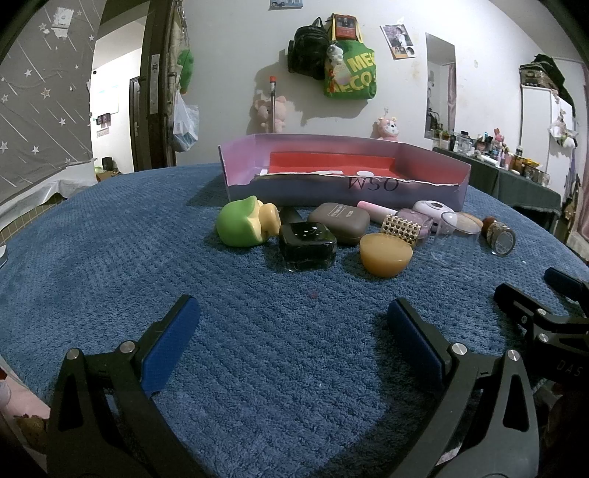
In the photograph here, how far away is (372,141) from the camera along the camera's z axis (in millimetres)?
415

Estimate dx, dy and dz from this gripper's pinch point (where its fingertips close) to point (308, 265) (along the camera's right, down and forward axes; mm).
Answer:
(10, -15, 17)

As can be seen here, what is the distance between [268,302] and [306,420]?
2.67 inches

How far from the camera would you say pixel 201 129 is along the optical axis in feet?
4.25

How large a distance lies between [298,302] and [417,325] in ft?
0.21

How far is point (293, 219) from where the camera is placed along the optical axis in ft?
0.61

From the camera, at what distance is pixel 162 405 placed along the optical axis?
6.1 cm

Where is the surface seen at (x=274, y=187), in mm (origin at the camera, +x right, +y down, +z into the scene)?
(-19, -48, 227)

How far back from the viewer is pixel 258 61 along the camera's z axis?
1105 mm

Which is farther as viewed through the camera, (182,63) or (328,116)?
(328,116)

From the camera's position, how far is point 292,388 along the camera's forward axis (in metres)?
0.08

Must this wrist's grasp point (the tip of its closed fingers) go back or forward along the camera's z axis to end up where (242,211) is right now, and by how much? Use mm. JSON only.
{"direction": "forward", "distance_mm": 29}

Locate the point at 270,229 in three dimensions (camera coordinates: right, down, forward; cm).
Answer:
(-1.6, -0.4, 16.9)

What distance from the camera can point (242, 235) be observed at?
158 mm

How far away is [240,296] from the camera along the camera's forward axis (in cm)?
12.4

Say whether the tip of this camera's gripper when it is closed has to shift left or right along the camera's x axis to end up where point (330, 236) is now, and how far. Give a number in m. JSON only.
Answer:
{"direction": "right", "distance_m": 0.025}

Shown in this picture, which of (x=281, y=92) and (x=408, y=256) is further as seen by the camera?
(x=281, y=92)

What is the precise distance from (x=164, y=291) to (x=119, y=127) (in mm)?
4658

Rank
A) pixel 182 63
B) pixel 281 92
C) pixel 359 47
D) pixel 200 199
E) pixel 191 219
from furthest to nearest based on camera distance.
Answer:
1. pixel 281 92
2. pixel 359 47
3. pixel 182 63
4. pixel 200 199
5. pixel 191 219

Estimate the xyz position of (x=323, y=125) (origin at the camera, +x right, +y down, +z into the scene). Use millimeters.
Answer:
(197, -694, 1323)

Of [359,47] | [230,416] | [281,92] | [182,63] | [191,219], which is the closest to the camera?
[230,416]

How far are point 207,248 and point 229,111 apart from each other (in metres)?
1.39

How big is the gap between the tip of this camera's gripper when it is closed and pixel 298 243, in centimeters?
3.1

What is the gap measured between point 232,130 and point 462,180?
1.38m

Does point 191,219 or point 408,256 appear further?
point 191,219

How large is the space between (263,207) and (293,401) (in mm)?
131

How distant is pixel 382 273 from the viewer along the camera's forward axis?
0.14m
